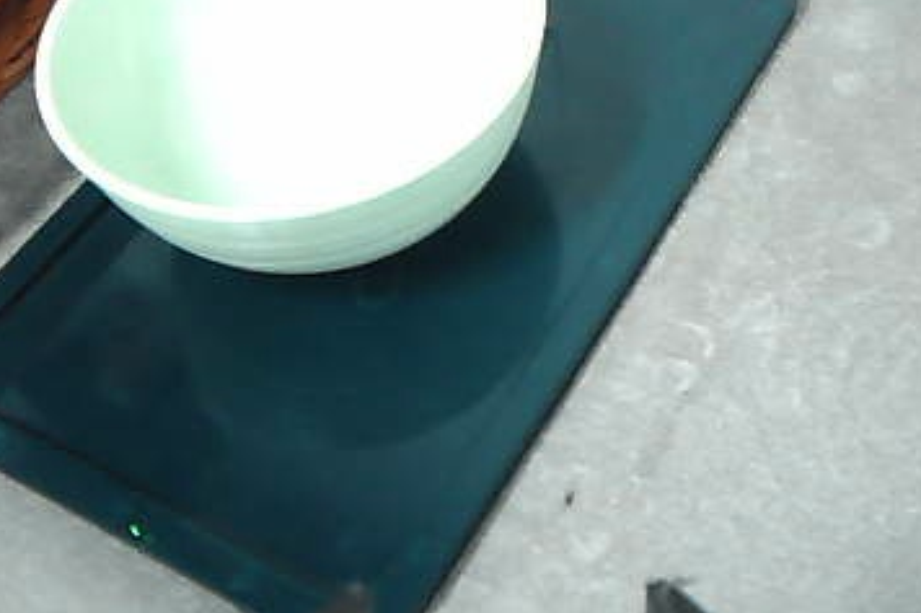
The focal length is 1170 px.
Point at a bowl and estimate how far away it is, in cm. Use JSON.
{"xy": [288, 68], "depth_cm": 35.9}
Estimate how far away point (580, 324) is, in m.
0.31
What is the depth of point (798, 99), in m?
0.36
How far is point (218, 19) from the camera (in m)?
0.35
